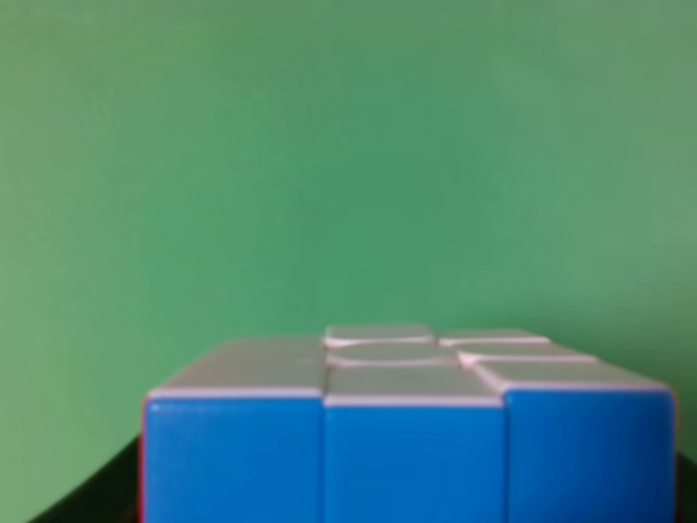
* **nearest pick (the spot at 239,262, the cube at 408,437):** cube at 408,437
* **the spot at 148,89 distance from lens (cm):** 29
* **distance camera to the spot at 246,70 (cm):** 29
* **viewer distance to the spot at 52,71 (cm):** 29
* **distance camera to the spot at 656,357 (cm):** 28
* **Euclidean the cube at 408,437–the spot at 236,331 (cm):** 21
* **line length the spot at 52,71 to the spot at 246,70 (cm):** 8
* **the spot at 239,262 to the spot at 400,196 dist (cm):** 7
